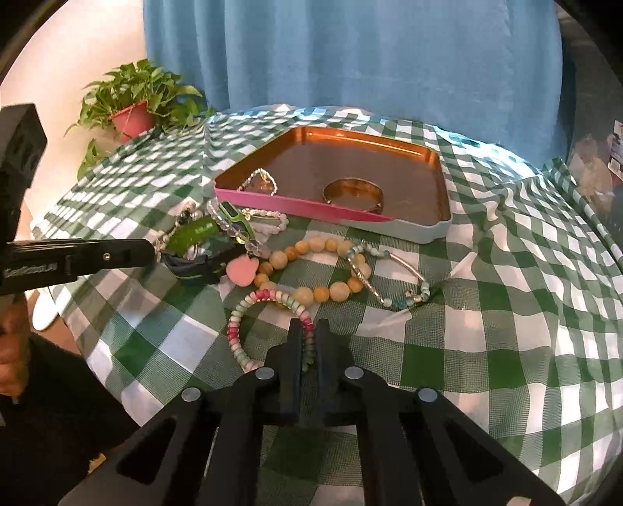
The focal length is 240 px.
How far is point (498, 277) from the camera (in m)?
0.150
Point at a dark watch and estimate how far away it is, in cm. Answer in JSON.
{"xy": [195, 269], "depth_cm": 14.4}
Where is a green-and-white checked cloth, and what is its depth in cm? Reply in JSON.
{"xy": [487, 331], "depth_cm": 12.0}
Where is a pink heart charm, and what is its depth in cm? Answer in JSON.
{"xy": [241, 271], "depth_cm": 15.0}
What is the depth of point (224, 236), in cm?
15.0
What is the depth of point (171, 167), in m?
0.343
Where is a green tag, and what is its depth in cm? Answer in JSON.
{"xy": [193, 234], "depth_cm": 15.0}
